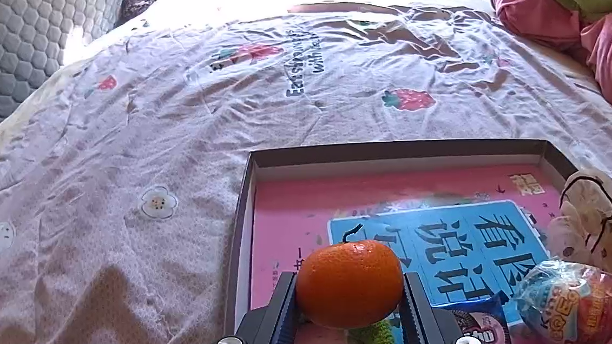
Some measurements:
> Give a pixel on a pink strawberry-print bed sheet, and its distance along the optical axis in centimetres. If it isn't there, say "N/A".
(142, 127), 33 cm
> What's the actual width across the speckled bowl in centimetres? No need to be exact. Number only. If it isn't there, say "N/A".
N/A
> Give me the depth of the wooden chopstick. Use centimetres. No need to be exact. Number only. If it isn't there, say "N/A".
N/A
> Where in the image can you see a shallow box? If it isn't there, say "N/A".
(396, 149)
